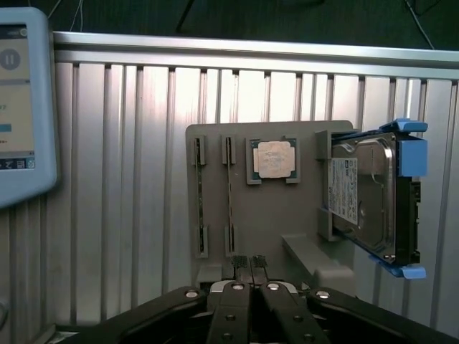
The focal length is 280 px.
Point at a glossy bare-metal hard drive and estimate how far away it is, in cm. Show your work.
Position in the image: (374, 202)
Edge pixels: (374, 135), (374, 254)
Apparent size = 254 − 135 = 119 px
Actual size ≈ 9.8 cm
Depth = focal length × actual size ÷ apparent size = 280 × 9.8 ÷ 119 = 23.1 cm
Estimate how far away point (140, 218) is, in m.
0.360
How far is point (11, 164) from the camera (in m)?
0.322
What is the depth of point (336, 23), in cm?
115.4
